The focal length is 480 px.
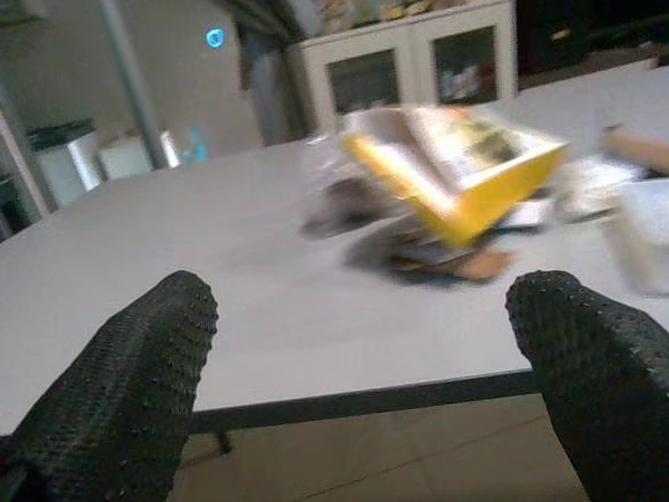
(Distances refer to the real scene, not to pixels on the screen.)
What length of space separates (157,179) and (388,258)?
0.518 metres

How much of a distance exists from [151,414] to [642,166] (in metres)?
0.390

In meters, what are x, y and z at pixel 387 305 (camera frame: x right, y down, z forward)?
(0.033, 0.033, 0.293)

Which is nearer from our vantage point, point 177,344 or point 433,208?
point 177,344

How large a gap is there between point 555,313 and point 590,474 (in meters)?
0.026

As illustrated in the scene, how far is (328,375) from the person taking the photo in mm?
247

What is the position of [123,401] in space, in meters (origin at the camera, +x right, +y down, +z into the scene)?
(-0.028, 0.020, 0.061)

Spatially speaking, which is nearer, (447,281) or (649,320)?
(649,320)

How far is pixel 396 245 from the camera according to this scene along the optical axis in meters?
0.316

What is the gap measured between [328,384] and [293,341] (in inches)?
1.82

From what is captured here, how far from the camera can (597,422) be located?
0.236 ft

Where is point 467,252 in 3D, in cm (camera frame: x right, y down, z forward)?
(8.9, 0.1, 31.7)

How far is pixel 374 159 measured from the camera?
0.286 meters

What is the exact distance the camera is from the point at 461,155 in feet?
1.011

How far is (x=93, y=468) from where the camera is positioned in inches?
2.16

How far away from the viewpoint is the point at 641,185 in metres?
0.322

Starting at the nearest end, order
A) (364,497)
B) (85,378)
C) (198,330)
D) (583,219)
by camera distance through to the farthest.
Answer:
(85,378)
(198,330)
(583,219)
(364,497)

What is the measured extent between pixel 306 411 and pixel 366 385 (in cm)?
3.4

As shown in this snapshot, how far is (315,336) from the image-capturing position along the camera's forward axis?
10.97 inches

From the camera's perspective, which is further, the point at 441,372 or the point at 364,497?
the point at 364,497

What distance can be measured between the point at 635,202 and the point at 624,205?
1.0 centimetres

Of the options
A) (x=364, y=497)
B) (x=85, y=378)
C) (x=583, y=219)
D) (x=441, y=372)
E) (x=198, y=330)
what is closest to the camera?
(x=85, y=378)

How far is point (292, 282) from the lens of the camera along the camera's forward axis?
0.343m
